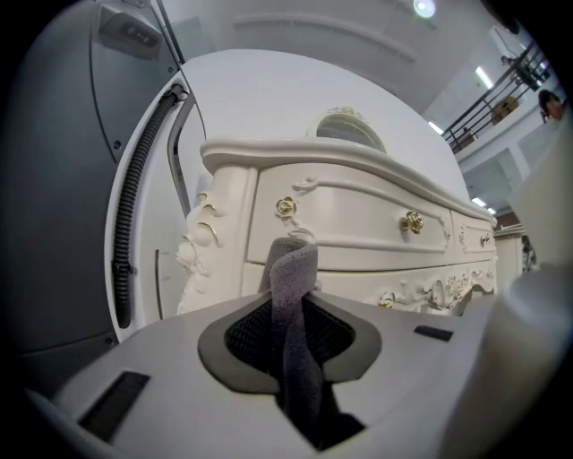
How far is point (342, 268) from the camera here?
0.12 meters

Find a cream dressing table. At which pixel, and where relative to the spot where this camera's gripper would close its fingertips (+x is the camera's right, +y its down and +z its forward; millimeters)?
[349, 225], offset (58, -55, 21)

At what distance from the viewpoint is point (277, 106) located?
27.11 inches

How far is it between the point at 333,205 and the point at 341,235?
0.103 ft

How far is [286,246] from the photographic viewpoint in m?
0.10

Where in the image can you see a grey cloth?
[295,350]

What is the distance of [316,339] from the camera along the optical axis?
3.01 inches

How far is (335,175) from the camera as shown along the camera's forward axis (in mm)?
141

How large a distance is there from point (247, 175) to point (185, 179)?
0.28 m

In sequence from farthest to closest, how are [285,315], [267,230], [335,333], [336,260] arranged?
[267,230]
[336,260]
[285,315]
[335,333]

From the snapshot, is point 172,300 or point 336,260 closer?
point 336,260

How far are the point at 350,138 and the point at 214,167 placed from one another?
90.9 centimetres

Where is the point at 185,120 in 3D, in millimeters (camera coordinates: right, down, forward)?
(-252, -269, 242)

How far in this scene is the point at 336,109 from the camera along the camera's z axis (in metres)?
0.70

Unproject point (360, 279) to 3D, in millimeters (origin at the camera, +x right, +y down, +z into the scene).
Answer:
(76, 53, 122)

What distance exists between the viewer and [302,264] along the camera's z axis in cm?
9.3

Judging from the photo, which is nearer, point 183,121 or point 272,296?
point 272,296

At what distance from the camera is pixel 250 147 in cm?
14.5

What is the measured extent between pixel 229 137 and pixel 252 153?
3.7 centimetres
